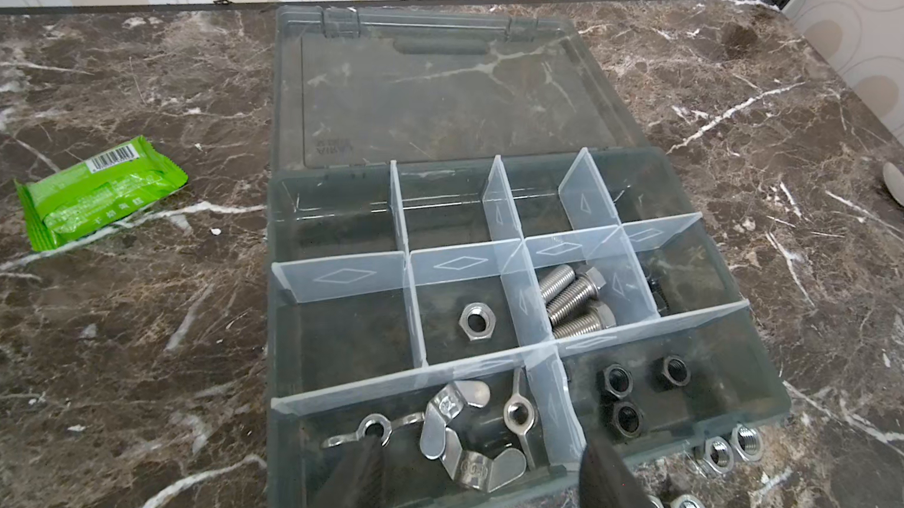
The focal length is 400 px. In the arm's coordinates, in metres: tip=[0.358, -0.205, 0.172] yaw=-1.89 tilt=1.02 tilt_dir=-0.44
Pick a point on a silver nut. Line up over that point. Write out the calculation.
Silver nut: pixel (479, 320)
Spot straight below the gripper: (421, 479)
Error right in the image ≈ 0.033 m
Error up in the image ≈ 0.090 m
Image right, in the arm's axes = (cos(yaw), sin(yaw)) = (cos(-1.89), sin(-1.89)) = (-0.314, -0.949)
Image up, in the arm's axes = (-sin(yaw), cos(yaw)) = (0.949, -0.314)
Move = error right × image right + error up × image up = 0.033 × (-0.314, -0.949) + 0.090 × (0.949, -0.314) = (0.075, -0.060) m
Target = tip + move = (0.358, -0.205) + (0.075, -0.060) = (0.433, -0.265) m
Distance to move = √(0.075² + (-0.060)²) = 0.096 m
Lined up before moving (within 0.02 m)? 0.096 ≥ 0.02, so no
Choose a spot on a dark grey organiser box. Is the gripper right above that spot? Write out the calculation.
Dark grey organiser box: pixel (368, 322)
Spot straight below the gripper: (421, 479)
Error right in the image ≈ -0.041 m
Error up in the image ≈ 0.085 m
Image right, in the arm's axes = (cos(yaw), sin(yaw)) = (cos(-1.89), sin(-1.89)) = (-0.314, -0.949)
Image up, in the arm's axes = (-sin(yaw), cos(yaw)) = (0.949, -0.314)
Move = error right × image right + error up × image up = -0.041 × (-0.314, -0.949) + 0.085 × (0.949, -0.314) = (0.094, 0.012) m
Target = tip + move = (0.358, -0.205) + (0.094, 0.012) = (0.452, -0.193) m
Distance to move = √(0.094² + 0.012²) = 0.095 m
Lined up (within 0.02 m)? 0.095 ≥ 0.02, so no
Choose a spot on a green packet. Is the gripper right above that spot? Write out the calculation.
Green packet: pixel (105, 187)
Spot straight below the gripper: (421, 479)
Error right in the image ≈ -0.211 m
Error up in the image ≈ 0.149 m
Image right, in the arm's axes = (cos(yaw), sin(yaw)) = (cos(-1.89), sin(-1.89)) = (-0.314, -0.949)
Image up, in the arm's axes = (-sin(yaw), cos(yaw)) = (0.949, -0.314)
Move = error right × image right + error up × image up = -0.211 × (-0.314, -0.949) + 0.149 × (0.949, -0.314) = (0.208, 0.153) m
Target = tip + move = (0.358, -0.205) + (0.208, 0.153) = (0.566, -0.052) m
Distance to move = √(0.208² + 0.153²) = 0.258 m
Lined up (within 0.02 m)? 0.258 ≥ 0.02, so no
